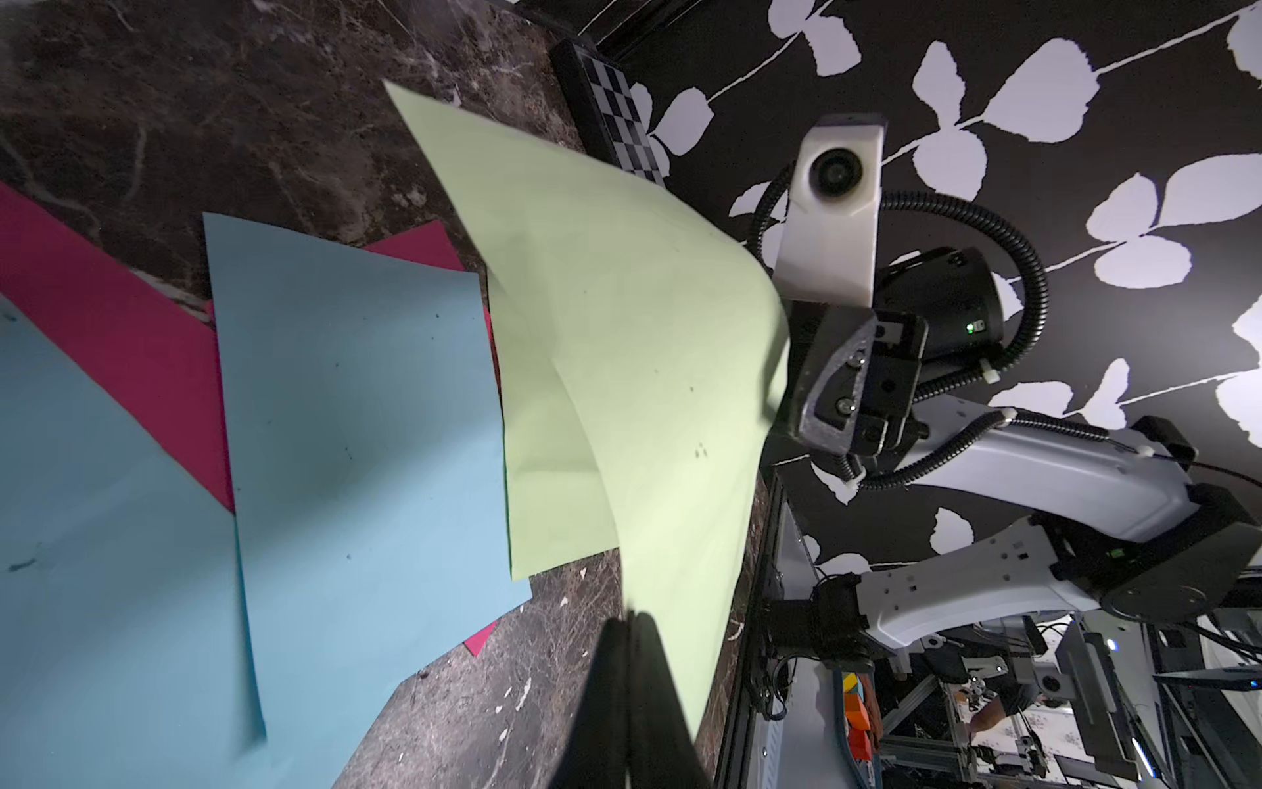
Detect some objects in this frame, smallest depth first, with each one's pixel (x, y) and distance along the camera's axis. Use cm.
light blue paper sheet: [364, 423], 23.0 cm
black and white checkerboard: [608, 124], 52.0 cm

